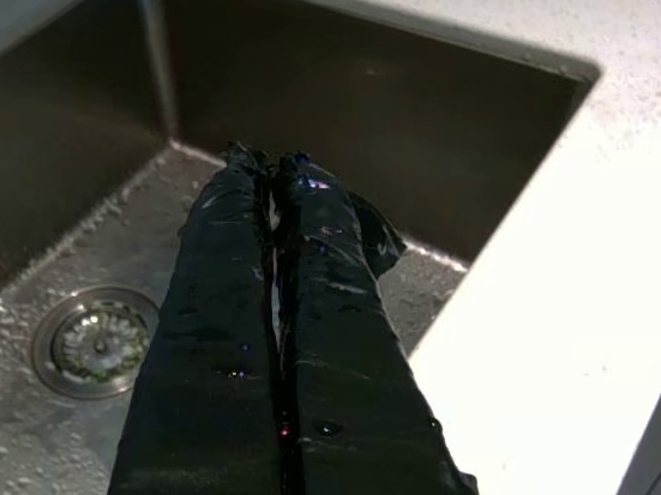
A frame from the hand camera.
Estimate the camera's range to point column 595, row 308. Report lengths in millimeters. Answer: Close to 401 mm.
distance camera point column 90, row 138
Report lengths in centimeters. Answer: Somewhere near 71.5 cm.
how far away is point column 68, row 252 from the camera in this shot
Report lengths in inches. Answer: Approximately 28.4 in.
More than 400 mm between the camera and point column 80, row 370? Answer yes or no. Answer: yes
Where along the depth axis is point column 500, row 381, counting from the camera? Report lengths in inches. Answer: Point column 500, row 381 sits about 14.6 in away.
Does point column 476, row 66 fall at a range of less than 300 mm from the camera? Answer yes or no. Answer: no
